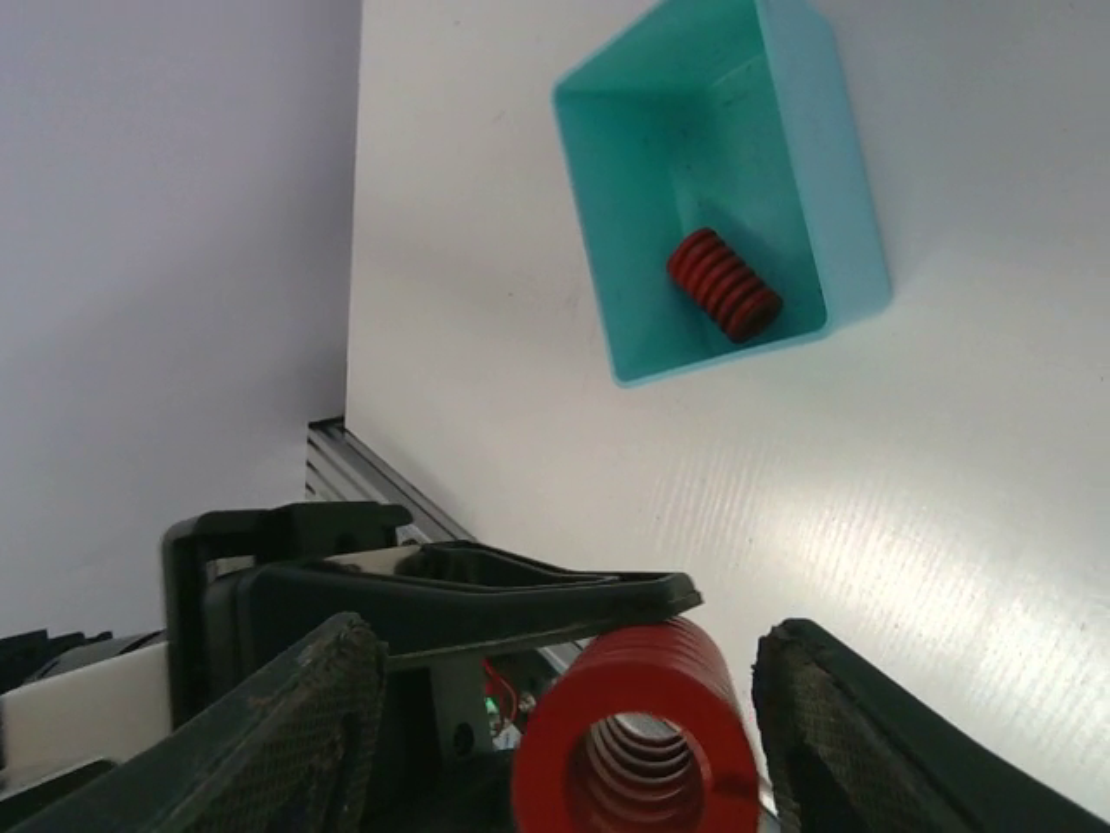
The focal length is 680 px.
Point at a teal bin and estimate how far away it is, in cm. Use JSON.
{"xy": [711, 117], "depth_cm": 32.6}
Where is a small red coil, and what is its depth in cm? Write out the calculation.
Position in the image: (587, 773)
Edges: (529, 726), (743, 726)
Size in pixels = 743 - 529 = 214 px
Physical size: about 2.5 cm
Distance = focal length * physical size / size in pixels = 680 * 2.5 / 214 = 7.9 cm
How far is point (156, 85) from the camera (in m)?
0.482
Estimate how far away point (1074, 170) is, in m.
0.233
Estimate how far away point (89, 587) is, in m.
0.613
